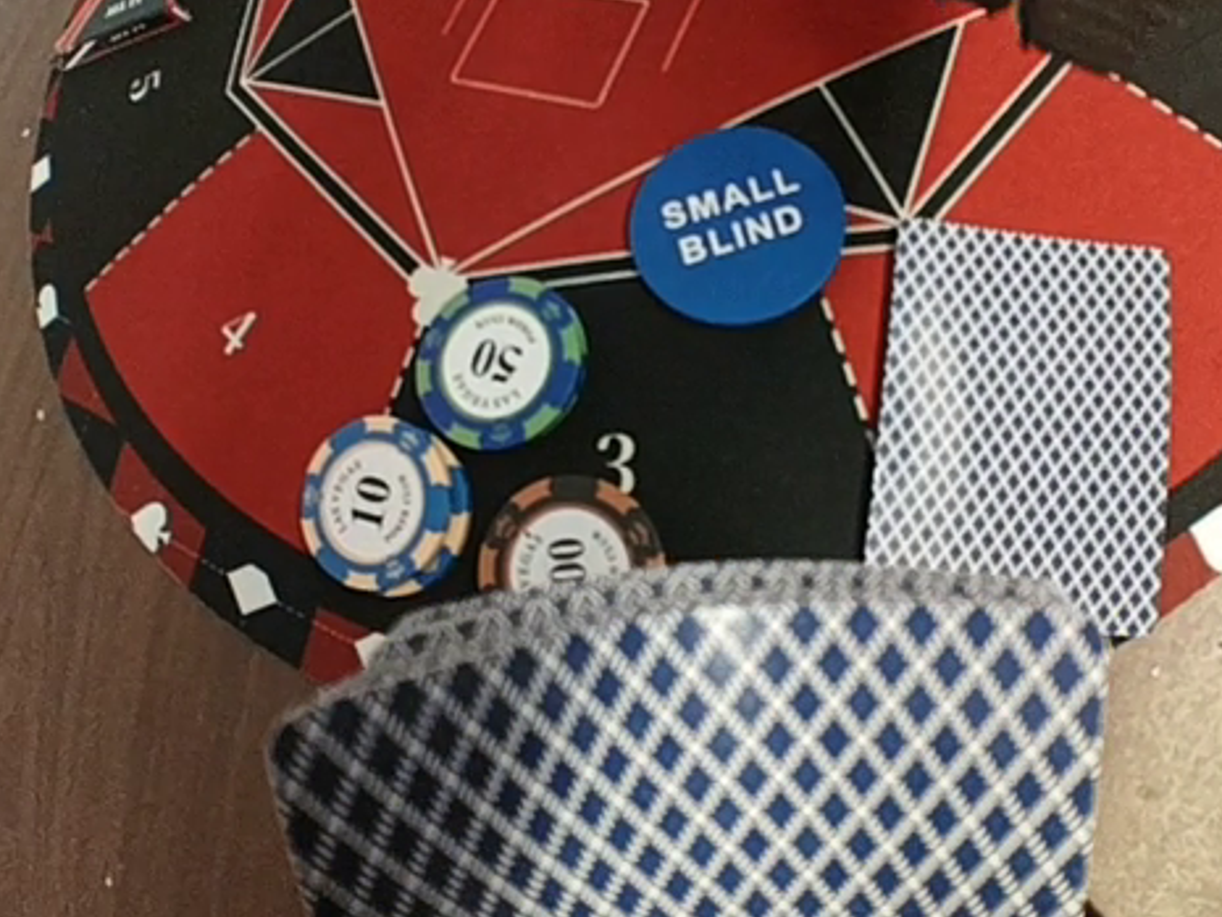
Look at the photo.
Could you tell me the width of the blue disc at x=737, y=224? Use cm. 4.9 centimetres.
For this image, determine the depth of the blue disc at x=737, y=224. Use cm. 19.3 centimetres.
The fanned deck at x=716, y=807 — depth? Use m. 0.062 metres.
